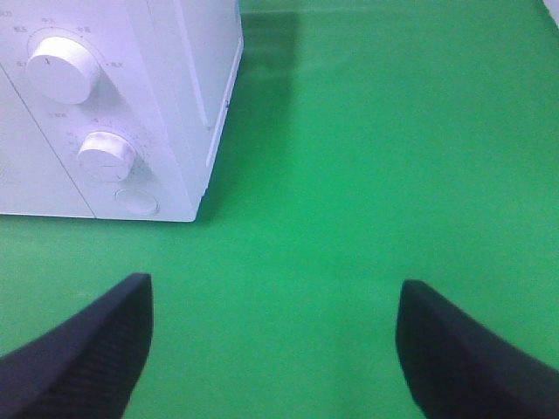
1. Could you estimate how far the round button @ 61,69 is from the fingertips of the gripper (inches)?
Roughly 8.3 inches.
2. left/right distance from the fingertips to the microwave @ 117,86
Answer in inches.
Roughly 3.9 inches to the left.
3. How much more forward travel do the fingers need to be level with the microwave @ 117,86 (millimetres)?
Approx. 188 millimetres.
